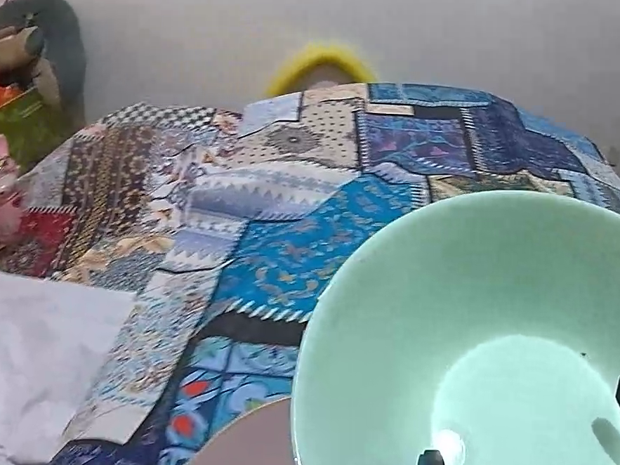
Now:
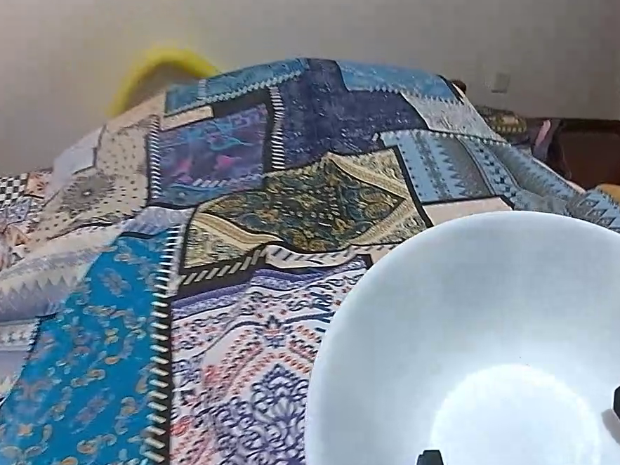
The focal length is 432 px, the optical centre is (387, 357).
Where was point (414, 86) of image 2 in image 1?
[571, 141]
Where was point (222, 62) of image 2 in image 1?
[381, 76]
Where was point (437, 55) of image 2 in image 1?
[562, 120]
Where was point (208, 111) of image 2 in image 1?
[409, 110]
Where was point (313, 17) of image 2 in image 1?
[468, 59]
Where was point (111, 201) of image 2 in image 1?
[322, 153]
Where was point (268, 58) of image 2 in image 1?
[421, 84]
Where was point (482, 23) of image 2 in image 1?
[606, 100]
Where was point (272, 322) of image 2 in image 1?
hidden
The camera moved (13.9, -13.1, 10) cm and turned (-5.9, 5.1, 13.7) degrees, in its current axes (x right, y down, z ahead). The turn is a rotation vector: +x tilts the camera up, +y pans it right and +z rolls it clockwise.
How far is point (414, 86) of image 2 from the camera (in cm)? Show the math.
In image 1: (571, 141)
Lens distortion: too large to triangulate
Estimated depth ≈ 58.7 cm
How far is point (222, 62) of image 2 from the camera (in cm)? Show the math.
In image 1: (381, 76)
Lens distortion: too large to triangulate
Estimated depth ≈ 103.0 cm
